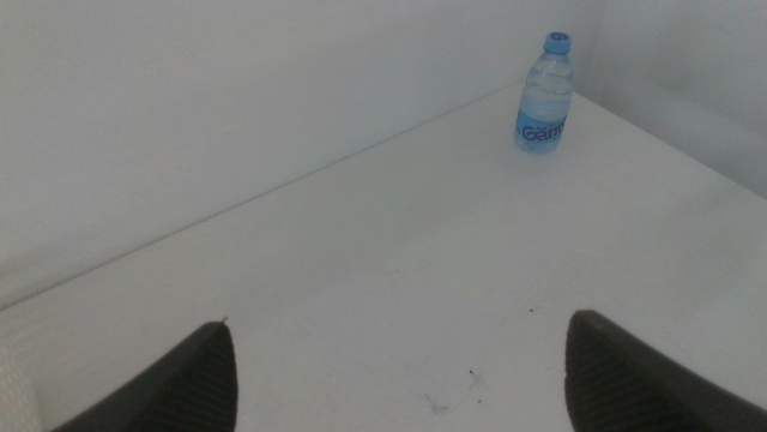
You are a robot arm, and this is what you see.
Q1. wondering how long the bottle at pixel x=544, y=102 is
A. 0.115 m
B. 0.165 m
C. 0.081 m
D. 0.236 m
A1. B

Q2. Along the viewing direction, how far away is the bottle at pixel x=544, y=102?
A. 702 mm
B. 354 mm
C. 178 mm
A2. A

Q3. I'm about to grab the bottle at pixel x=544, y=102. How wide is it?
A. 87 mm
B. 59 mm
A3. B

